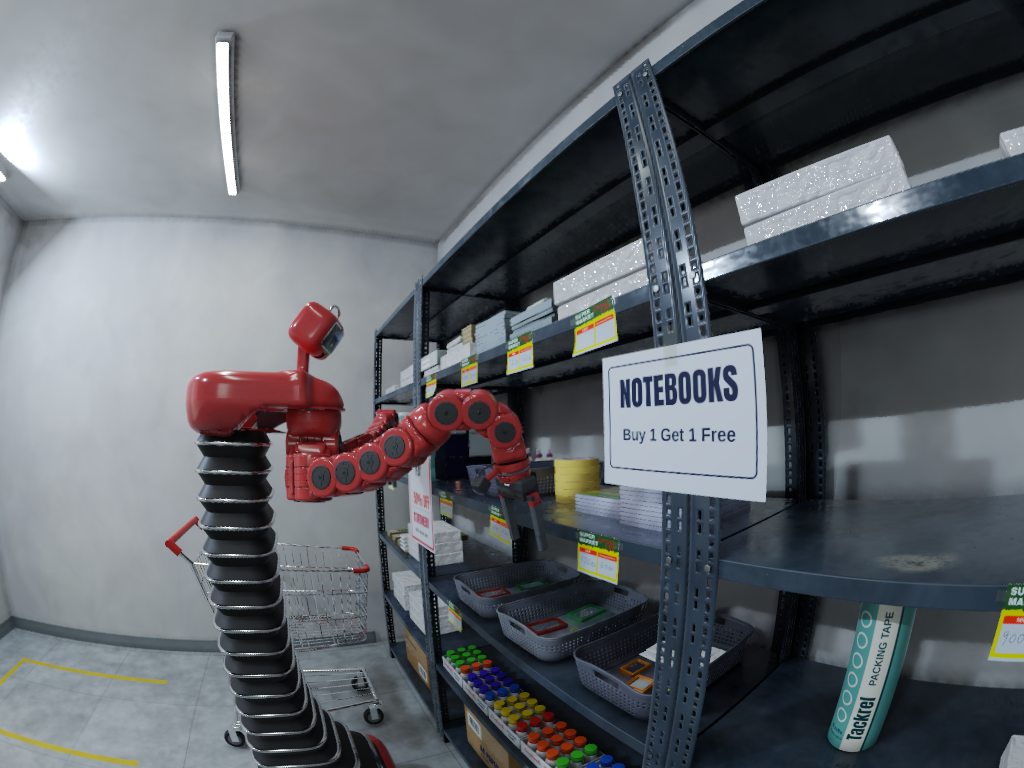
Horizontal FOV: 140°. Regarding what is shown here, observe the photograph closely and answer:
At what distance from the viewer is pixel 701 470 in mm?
514

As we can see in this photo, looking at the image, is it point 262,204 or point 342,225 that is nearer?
point 262,204

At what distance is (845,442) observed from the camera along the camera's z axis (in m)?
0.692

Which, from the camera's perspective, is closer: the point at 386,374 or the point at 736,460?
the point at 736,460

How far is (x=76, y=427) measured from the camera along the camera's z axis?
157.6cm

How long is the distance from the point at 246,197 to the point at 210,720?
2.896 meters

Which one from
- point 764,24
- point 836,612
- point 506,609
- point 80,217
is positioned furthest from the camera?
point 80,217

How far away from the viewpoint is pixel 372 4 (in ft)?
3.155

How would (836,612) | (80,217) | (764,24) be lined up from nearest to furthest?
(764,24) → (836,612) → (80,217)

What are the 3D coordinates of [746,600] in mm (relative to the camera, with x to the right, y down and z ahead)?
(600, 554, 859)

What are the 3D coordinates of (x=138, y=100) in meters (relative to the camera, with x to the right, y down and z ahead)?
(-1.656, -1.257, 1.013)

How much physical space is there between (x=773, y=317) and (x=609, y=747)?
123.4 centimetres

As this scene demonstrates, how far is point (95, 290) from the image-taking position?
1.700 metres

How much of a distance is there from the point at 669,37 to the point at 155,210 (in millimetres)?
3001

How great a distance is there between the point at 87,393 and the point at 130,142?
4.965 feet

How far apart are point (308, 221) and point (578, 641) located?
2784 millimetres

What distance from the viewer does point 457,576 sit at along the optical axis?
134.4cm

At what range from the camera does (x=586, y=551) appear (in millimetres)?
714

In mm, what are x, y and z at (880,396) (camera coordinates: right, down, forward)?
(754, 26, 625)

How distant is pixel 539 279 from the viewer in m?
1.663

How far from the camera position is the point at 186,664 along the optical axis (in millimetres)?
1578

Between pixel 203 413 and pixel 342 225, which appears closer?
pixel 203 413

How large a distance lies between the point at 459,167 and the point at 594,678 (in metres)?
2.278
